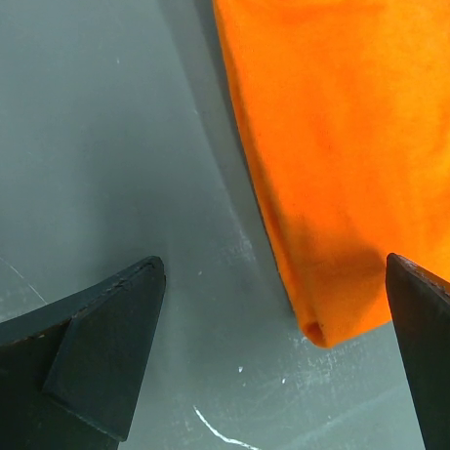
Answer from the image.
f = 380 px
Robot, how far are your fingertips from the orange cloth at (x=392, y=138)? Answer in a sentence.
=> The orange cloth sits 7.4 cm from the gripper's fingertips.
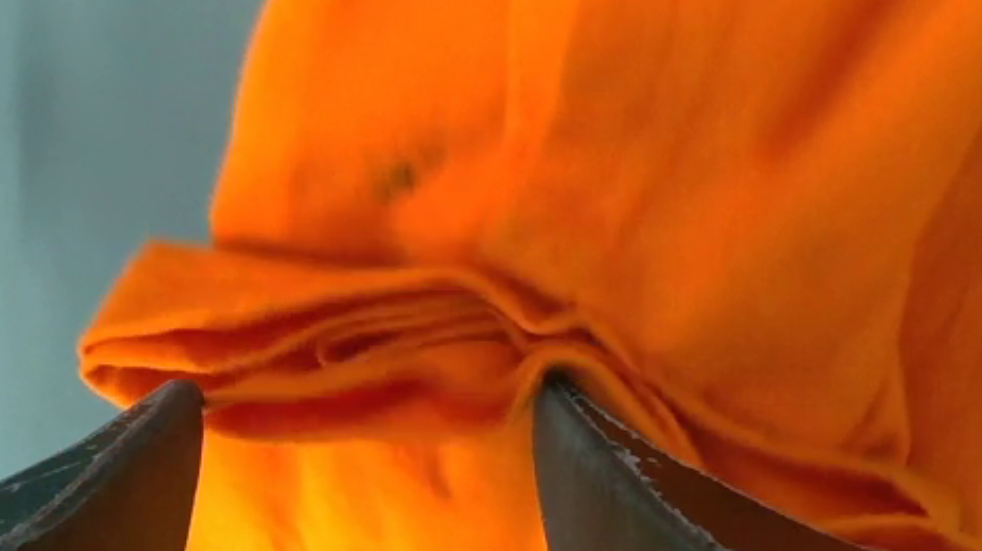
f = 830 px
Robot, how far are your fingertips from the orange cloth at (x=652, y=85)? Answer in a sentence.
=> The orange cloth sits 7.1 cm from the gripper's fingertips.
